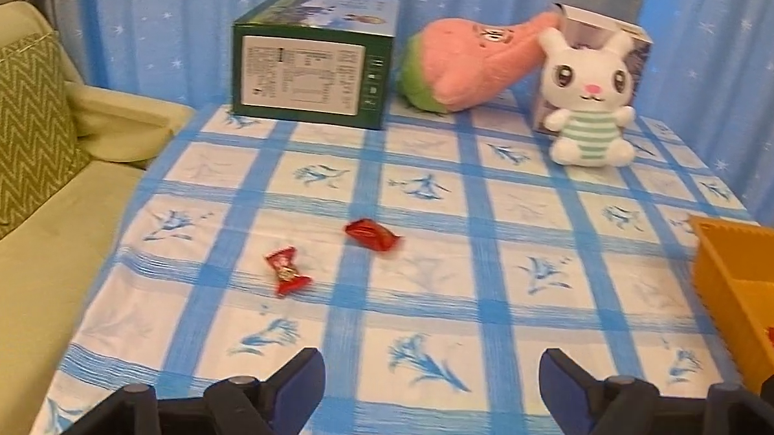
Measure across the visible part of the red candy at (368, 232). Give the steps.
Real size ≈ 4.4 cm
Edge pixels: (351, 222), (392, 247)
Apparent size = √((392 − 351)² + (247 − 222)²) = 48 px
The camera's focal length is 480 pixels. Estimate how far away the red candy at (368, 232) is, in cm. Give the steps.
Depth = focal length × real size / apparent size = 480 × 4.4 / 48 = 44.0 cm
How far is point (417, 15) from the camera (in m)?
0.862
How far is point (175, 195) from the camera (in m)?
0.439
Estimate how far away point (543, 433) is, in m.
0.320
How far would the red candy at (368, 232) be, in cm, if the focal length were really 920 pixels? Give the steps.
Depth = focal length × real size / apparent size = 920 × 4.4 / 48 = 84.3 cm
